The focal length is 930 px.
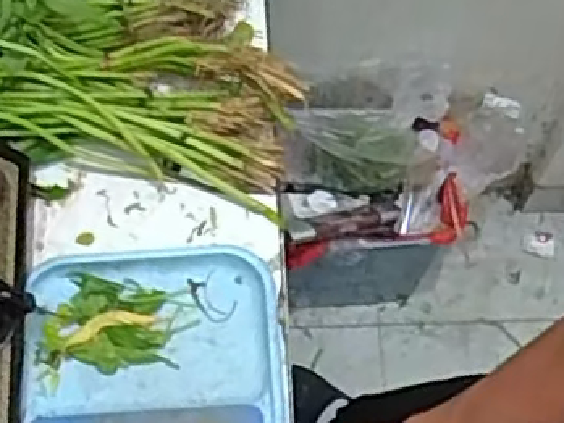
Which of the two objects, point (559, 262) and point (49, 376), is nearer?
point (49, 376)

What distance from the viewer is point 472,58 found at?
4.179ft

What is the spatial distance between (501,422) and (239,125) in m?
0.359

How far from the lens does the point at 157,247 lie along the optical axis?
771 millimetres

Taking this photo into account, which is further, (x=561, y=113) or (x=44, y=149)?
(x=561, y=113)

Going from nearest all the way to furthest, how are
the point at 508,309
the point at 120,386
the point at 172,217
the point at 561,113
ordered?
1. the point at 120,386
2. the point at 172,217
3. the point at 561,113
4. the point at 508,309

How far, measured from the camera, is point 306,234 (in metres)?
1.209

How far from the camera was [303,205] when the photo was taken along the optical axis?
49.93 inches

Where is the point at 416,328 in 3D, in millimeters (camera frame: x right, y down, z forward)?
(225, 196, 1584)

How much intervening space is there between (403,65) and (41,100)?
2.035ft

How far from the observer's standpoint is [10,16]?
742mm

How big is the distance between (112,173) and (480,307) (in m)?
0.964

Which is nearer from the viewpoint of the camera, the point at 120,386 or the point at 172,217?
the point at 120,386

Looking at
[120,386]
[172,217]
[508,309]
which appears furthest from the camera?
[508,309]

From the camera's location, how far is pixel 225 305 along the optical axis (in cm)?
73.1

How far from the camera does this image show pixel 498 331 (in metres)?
1.574

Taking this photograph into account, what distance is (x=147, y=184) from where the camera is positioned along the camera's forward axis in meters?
0.778

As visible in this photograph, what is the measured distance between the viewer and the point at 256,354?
71.3cm

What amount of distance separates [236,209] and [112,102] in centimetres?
13.6

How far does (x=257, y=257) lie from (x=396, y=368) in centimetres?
86.9

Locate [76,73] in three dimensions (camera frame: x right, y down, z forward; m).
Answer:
(-0.178, -0.120, 0.794)

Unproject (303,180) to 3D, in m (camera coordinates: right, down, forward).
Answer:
(0.028, -0.043, 1.251)

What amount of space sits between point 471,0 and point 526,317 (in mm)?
614
